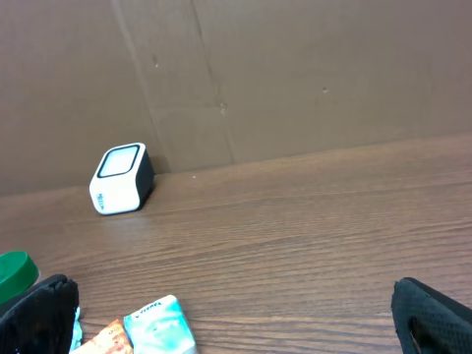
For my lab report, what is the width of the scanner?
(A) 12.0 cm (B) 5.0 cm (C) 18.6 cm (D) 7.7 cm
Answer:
A
